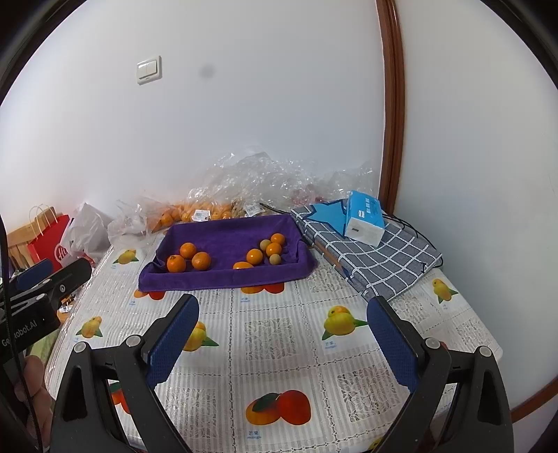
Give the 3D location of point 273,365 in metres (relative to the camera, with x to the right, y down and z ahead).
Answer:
(-0.014, 0.181, 0.267)

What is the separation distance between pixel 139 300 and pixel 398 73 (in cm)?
96.9

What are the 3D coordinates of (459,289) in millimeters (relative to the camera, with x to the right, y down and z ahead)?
(503, 150, 449)

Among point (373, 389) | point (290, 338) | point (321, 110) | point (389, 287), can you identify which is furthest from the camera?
point (321, 110)

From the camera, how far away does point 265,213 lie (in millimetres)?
600

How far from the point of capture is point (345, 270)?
15.65 inches

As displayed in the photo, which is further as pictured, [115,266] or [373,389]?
[115,266]

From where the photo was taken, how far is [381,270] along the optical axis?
1.302ft

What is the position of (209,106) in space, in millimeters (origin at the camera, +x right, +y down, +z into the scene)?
(-227, -400, 540)

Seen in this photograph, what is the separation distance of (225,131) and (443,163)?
65.8 cm

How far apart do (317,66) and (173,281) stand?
716mm

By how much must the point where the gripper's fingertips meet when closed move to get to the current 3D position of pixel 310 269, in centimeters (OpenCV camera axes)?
(5.5, 2.9, 30.5)

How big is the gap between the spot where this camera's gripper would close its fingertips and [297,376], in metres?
0.198

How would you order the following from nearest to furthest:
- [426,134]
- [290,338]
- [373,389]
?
[373,389], [290,338], [426,134]

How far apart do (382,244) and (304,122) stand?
43.8 cm

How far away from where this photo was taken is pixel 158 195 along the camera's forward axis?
25.83 inches

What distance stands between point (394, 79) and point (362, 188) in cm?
42.2

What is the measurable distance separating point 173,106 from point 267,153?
0.352 meters

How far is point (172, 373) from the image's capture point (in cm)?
24.2

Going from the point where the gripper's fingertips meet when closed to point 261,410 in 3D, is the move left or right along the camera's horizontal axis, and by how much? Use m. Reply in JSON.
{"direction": "left", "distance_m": 0.029}

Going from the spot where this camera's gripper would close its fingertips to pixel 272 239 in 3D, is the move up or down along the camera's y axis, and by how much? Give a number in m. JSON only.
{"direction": "up", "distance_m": 0.031}

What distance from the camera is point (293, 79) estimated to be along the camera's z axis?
1.743 feet

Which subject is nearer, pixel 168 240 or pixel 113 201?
pixel 168 240

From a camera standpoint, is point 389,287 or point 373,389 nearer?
point 373,389

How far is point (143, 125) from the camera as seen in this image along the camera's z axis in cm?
52.3

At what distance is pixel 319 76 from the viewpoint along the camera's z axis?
0.531m

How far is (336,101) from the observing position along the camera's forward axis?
1.909 feet
